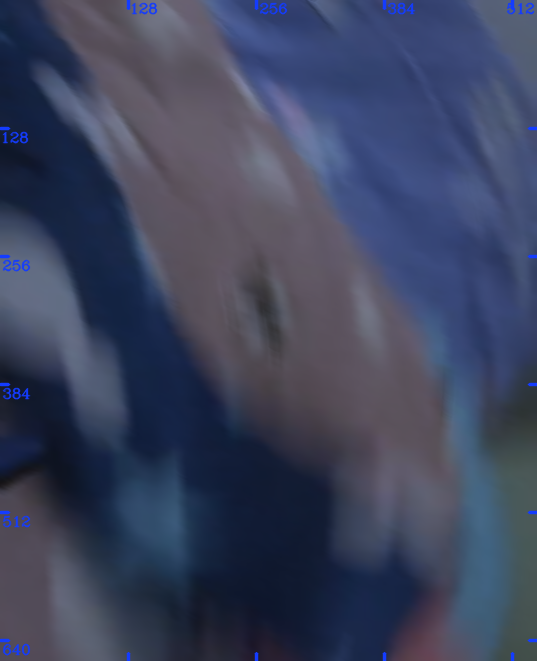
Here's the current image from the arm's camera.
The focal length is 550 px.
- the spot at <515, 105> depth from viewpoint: 36 inches
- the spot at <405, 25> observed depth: 34 inches
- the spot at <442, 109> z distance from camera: 36 inches
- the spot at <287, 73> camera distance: 34 inches
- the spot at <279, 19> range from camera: 33 inches
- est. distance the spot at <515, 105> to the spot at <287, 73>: 18 inches
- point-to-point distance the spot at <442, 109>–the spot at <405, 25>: 7 inches
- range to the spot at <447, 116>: 36 inches
